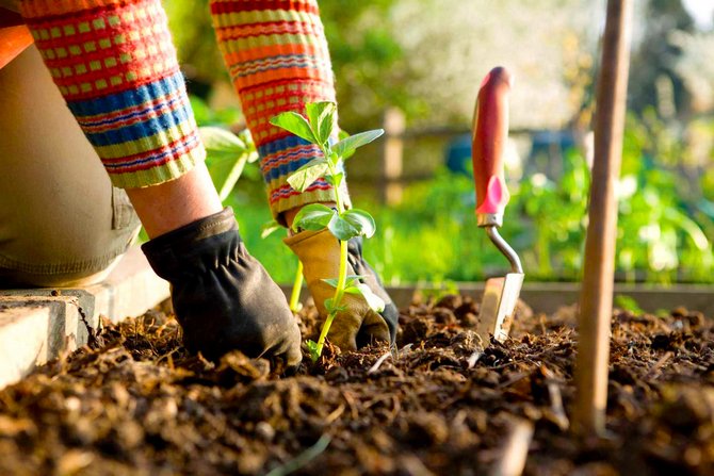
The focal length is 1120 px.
> I'm about to grab the black gardening glove seen at (223, 293). How wide is it?
It measures about 94 millimeters.
> Nearer to camera: the garden trowel seen at (495, 201), or the black gardening glove seen at (223, 293)?
The black gardening glove sits closer.
> Quick question, how long is the small green plant seen at (324, 214)?
I'd guess 247 millimeters.
> How far from the camera would you say the small green plant seen at (324, 214) is?
Maybe 1078 millimeters.
> Tell me how long the glove cuff seen at (194, 246) is, end to end.
87 millimeters end to end.
> How far back from the lens is the tan gardening glove seen at (356, 306)?
About 1182 millimeters.
